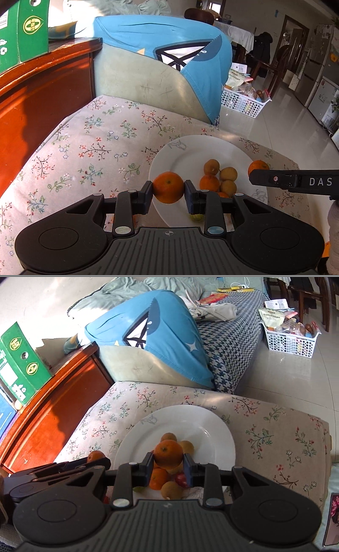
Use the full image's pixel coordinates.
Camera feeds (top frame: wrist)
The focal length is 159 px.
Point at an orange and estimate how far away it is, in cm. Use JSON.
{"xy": [168, 187], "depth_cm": 14.4}
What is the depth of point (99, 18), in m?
0.266
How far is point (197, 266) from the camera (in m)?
0.039
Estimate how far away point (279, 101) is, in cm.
177.7
